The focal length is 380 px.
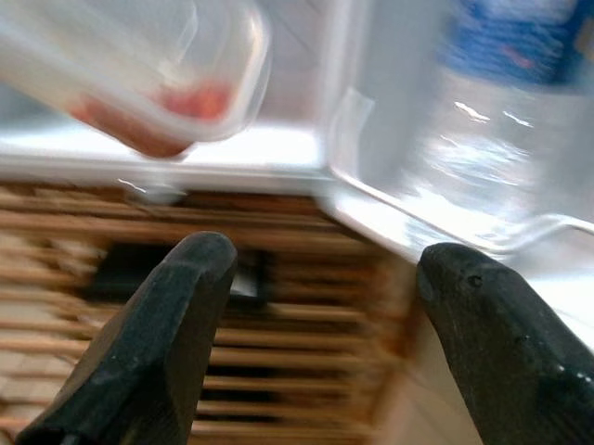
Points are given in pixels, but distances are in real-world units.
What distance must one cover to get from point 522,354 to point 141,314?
0.06 meters

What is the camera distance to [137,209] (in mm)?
382

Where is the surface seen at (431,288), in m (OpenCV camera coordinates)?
(0.034, 0.018, 0.094)

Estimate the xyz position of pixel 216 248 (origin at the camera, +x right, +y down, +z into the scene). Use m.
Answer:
(-0.019, 0.007, 0.088)

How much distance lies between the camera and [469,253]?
8.3cm

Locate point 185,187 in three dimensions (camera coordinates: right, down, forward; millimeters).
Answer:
(-112, -31, 378)

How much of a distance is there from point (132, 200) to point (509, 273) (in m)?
0.38

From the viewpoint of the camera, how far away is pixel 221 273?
0.09 meters

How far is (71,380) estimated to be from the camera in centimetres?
5.5

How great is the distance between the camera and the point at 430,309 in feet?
0.32

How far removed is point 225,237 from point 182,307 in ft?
0.12

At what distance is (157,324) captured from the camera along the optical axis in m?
0.06

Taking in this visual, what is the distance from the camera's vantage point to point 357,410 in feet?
2.73

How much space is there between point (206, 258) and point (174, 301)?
17mm

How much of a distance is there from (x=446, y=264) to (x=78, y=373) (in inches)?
2.91

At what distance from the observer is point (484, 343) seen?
2.77 inches

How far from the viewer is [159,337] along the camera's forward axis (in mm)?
59
